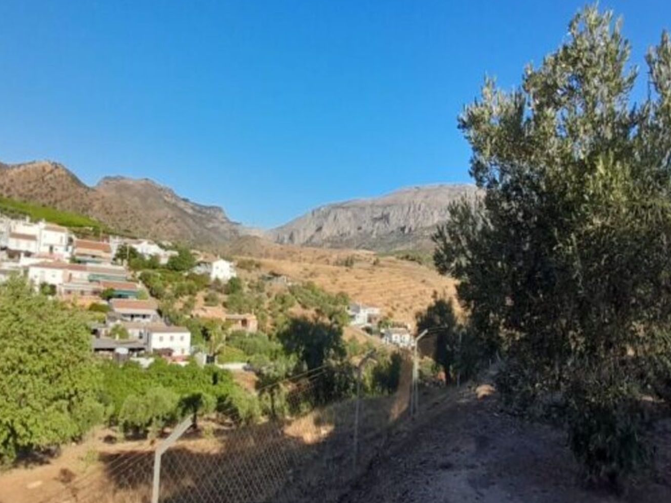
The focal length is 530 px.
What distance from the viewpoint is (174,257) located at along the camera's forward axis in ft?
254

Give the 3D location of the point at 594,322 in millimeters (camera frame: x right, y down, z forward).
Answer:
(2770, 755, 5643)

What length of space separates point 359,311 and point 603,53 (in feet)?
189

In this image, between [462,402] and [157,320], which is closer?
[462,402]

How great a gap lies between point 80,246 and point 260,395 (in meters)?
62.5

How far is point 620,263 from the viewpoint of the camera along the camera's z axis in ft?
17.5

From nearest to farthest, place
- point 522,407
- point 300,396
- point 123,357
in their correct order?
point 522,407 < point 300,396 < point 123,357

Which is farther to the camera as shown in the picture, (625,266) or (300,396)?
(300,396)

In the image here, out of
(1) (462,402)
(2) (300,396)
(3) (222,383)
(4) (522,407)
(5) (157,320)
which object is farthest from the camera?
(5) (157,320)

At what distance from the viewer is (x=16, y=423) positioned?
62.4 feet

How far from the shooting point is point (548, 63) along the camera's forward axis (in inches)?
250

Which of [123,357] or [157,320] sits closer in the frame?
[123,357]

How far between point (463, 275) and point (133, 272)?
69866mm

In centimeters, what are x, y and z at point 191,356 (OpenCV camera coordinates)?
(-1155, 842, 4258)

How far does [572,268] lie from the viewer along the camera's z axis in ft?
17.8

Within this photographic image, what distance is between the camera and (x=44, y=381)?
2059 centimetres

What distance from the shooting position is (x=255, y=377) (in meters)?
38.4

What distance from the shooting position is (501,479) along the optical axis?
6869mm

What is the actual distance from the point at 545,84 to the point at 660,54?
1192mm

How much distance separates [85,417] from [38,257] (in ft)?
169

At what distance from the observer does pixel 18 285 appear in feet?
73.9

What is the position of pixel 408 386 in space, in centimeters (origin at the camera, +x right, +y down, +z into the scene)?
(154, 284, 1119)

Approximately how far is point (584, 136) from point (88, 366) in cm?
2239
